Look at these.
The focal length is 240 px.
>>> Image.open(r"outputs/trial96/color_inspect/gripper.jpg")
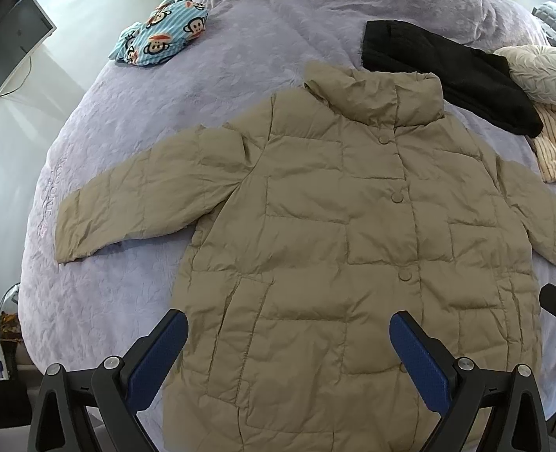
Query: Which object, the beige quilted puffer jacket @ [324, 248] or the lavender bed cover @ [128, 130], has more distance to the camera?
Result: The lavender bed cover.
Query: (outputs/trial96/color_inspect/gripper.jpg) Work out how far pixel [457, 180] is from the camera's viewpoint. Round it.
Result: 28 cm.
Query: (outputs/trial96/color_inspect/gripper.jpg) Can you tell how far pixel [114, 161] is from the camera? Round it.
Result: 40 cm.
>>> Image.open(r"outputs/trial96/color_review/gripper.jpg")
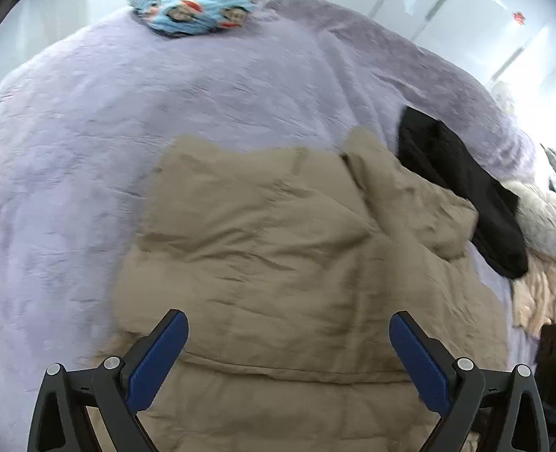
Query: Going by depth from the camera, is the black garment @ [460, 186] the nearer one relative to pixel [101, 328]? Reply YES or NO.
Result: NO.
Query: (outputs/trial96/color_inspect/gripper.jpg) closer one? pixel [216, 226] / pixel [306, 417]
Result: Pixel [306, 417].
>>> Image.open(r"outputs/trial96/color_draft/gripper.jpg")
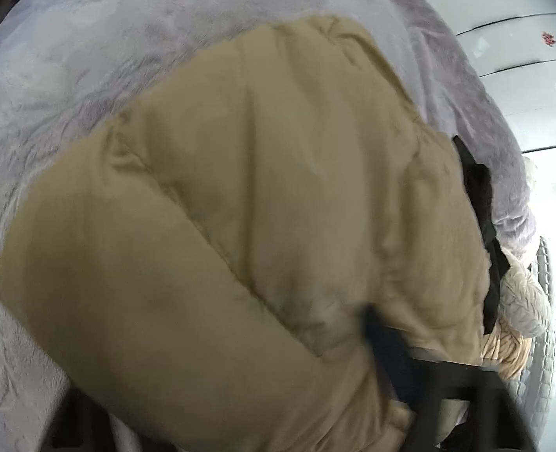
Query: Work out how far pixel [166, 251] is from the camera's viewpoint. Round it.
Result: 7 cm.
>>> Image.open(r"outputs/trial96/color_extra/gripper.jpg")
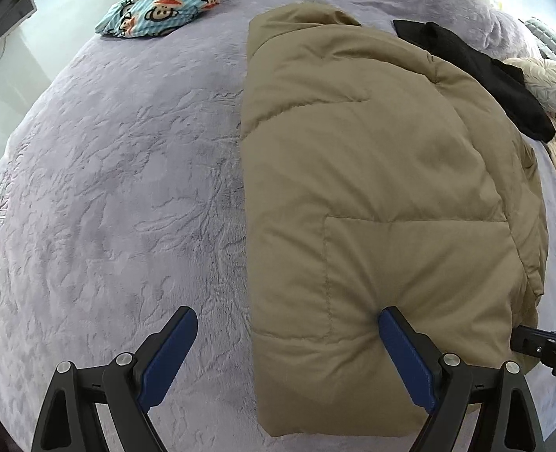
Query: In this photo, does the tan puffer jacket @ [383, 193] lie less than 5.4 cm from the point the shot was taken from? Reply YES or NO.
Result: NO.
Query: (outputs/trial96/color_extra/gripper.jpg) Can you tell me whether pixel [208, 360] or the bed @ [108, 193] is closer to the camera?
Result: Pixel [208, 360].
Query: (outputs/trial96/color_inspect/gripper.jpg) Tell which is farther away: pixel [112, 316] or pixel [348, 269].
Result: Pixel [112, 316].
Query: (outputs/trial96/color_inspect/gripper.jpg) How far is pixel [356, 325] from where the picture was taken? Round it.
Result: 23 cm.
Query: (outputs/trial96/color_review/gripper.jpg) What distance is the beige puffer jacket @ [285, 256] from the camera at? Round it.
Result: 19 cm.
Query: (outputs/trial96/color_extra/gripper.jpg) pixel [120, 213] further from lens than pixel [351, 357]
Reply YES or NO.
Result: YES.
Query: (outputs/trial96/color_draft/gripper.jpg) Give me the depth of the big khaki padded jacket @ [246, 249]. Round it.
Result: 8 cm.
